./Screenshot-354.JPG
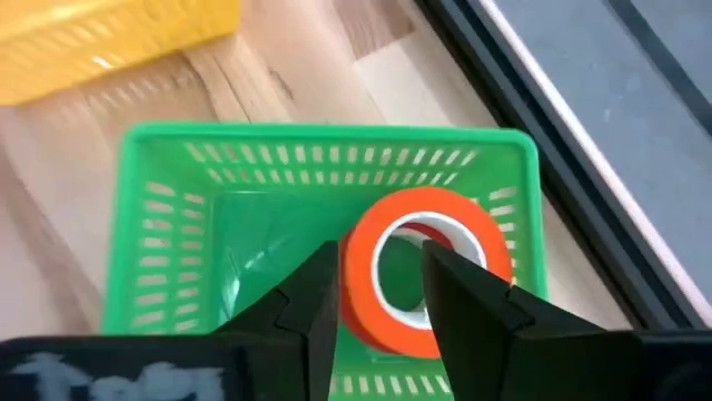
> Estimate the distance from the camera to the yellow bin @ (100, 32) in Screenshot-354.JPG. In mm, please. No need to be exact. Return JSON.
{"value_mm": 153}
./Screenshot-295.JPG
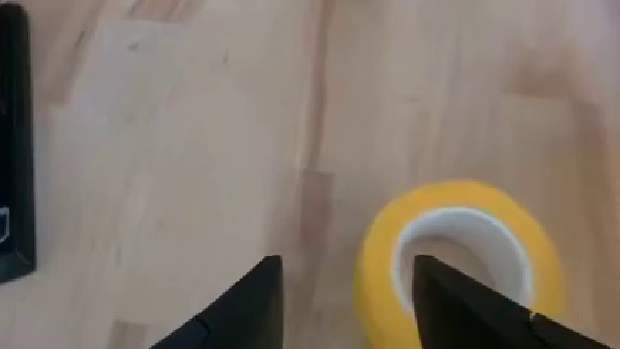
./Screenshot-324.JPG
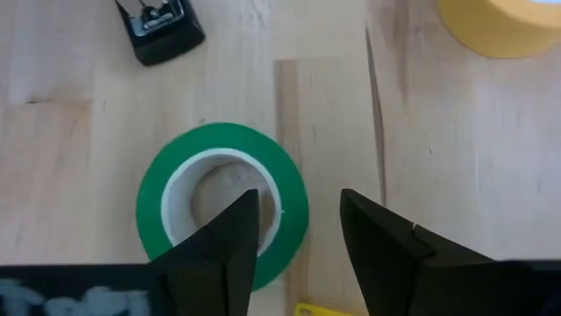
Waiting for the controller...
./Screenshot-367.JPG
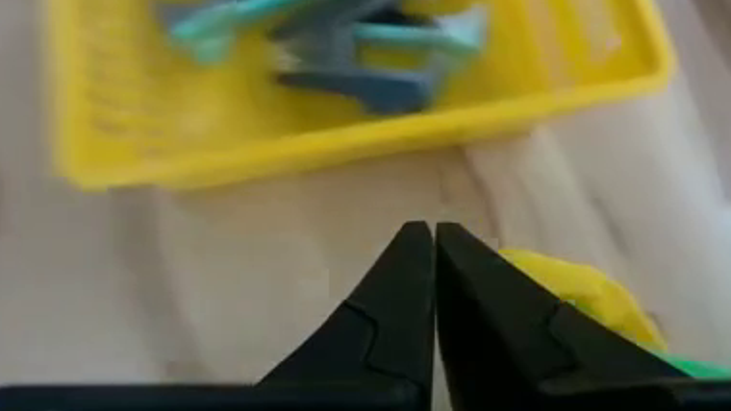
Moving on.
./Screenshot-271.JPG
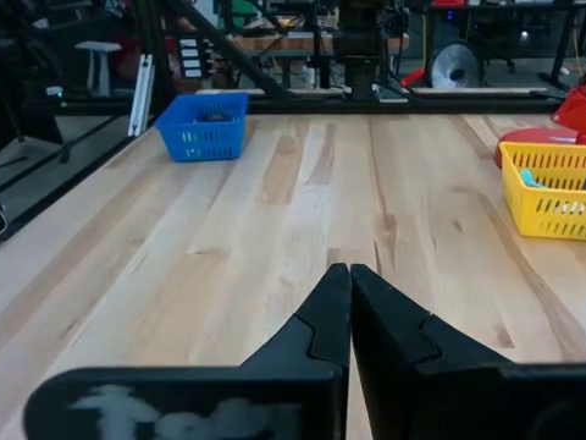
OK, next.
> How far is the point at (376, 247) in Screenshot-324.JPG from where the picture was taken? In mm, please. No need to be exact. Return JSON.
{"value_mm": 78}
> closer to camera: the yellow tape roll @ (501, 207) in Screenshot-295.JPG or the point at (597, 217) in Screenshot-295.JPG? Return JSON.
{"value": "yellow tape roll @ (501, 207) in Screenshot-295.JPG"}
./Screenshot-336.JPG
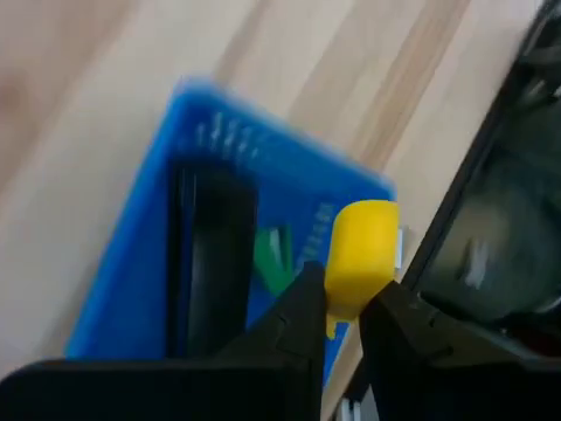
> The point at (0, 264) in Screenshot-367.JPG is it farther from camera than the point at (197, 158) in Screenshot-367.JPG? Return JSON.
{"value": true}
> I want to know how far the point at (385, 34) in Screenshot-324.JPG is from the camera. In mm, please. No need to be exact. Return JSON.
{"value_mm": 131}
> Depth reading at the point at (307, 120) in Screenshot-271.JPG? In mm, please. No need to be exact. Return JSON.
{"value_mm": 693}
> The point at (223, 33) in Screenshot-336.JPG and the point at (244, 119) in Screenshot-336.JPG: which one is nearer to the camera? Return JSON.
{"value": "point at (244, 119) in Screenshot-336.JPG"}
